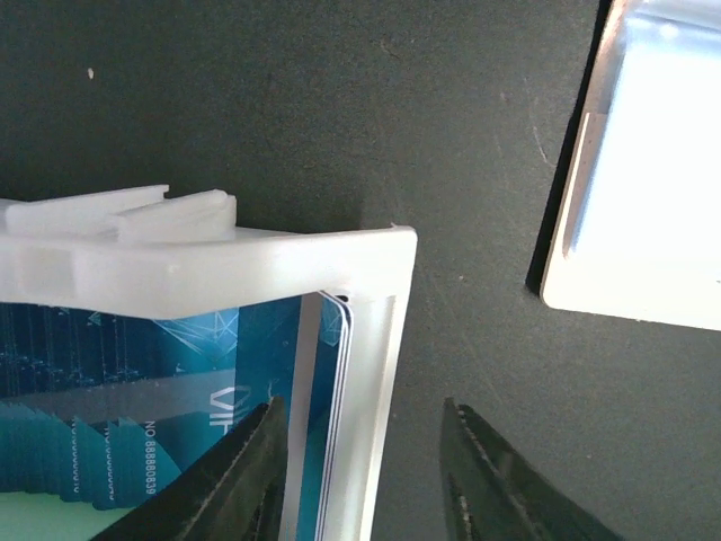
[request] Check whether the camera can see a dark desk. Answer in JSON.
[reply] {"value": true}
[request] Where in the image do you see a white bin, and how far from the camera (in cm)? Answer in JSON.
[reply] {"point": [225, 254], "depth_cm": 6.8}
